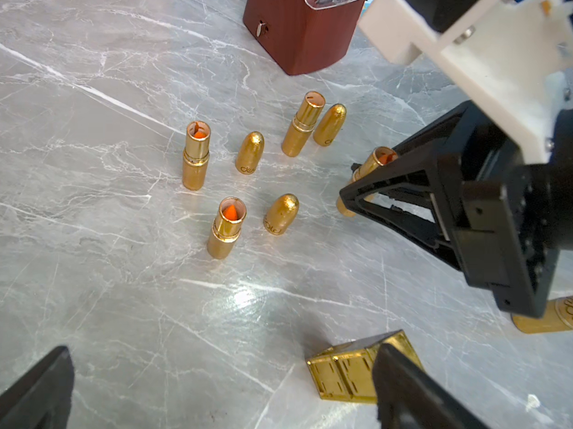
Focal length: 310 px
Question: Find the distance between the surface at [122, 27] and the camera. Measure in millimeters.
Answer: The depth is 289 mm.

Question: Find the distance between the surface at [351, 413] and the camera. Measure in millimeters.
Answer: The depth is 213 mm.

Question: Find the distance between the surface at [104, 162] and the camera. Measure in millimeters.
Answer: The depth is 222 mm.

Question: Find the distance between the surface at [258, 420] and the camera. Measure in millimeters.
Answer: The depth is 192 mm.

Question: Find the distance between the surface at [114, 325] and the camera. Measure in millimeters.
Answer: The depth is 182 mm.

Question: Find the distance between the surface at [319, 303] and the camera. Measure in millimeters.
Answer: The depth is 235 mm.

